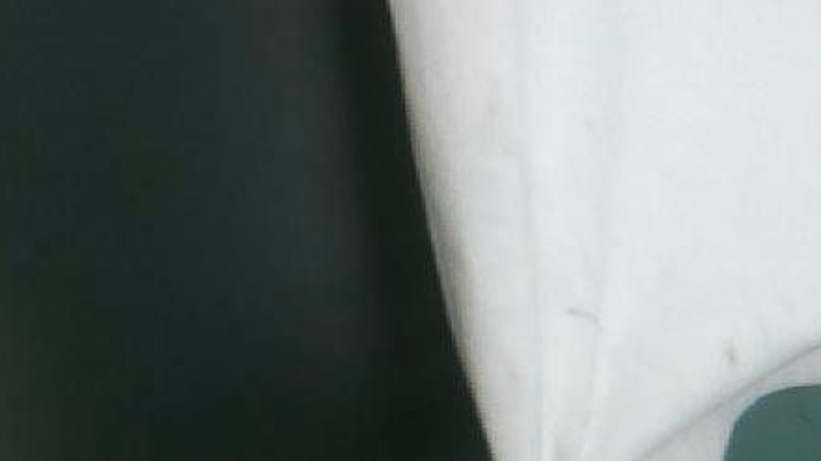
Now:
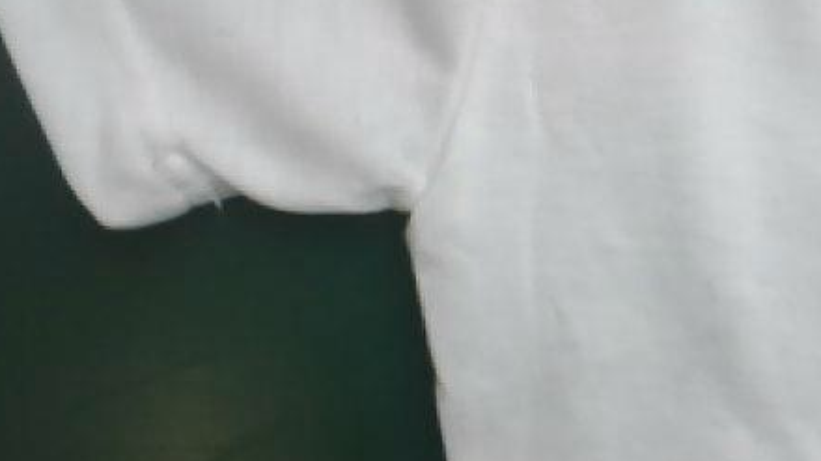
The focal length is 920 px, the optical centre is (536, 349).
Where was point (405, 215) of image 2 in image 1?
out of view
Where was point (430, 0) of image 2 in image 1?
out of view
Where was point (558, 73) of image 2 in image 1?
out of view
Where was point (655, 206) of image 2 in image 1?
out of view
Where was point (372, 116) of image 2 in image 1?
out of view
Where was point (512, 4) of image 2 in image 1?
out of view
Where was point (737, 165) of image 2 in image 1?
out of view
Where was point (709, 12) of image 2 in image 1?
out of view
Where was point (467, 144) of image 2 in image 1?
out of view
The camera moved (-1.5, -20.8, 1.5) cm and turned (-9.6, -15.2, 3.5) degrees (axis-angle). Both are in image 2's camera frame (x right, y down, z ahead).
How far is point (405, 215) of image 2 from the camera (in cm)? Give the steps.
In image 1: out of view, so can't triangulate
Depth by eye ~ 18.6 cm
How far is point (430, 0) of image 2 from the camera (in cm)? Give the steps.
In image 1: out of view, so can't triangulate
Depth by eye ~ 18.0 cm
